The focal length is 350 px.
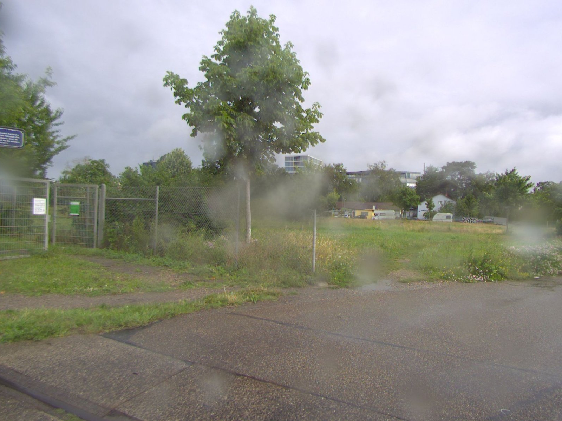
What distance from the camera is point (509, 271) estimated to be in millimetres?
9297

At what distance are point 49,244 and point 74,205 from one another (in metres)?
1.69

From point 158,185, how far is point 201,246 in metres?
3.75

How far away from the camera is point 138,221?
1007cm

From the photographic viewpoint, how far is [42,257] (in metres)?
9.23

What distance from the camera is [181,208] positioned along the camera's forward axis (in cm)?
1132

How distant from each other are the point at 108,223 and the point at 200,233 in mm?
3721

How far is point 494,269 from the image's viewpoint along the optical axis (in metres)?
9.08

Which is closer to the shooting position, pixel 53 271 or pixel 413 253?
pixel 53 271

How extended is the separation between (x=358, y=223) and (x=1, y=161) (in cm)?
2171

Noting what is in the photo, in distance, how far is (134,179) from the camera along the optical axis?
39.9ft

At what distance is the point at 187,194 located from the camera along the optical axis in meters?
11.5

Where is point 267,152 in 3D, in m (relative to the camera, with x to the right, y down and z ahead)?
(-0.42, -1.76, 10.90)

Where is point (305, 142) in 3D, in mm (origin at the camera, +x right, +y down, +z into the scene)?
(699, -1894, 10076)

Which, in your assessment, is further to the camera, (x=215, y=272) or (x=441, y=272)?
(x=441, y=272)

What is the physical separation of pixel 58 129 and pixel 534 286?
27307 millimetres

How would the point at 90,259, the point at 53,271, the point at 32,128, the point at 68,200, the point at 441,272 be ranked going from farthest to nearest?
1. the point at 32,128
2. the point at 68,200
3. the point at 90,259
4. the point at 441,272
5. the point at 53,271

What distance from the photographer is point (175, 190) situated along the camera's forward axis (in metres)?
11.4

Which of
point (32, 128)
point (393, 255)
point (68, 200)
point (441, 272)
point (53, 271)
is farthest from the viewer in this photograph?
point (32, 128)

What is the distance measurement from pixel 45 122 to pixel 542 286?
26198 millimetres

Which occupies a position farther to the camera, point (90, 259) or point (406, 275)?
point (90, 259)

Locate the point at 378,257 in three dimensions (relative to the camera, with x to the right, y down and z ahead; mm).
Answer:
(3036, 1405, 10676)

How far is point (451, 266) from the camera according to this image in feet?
28.9
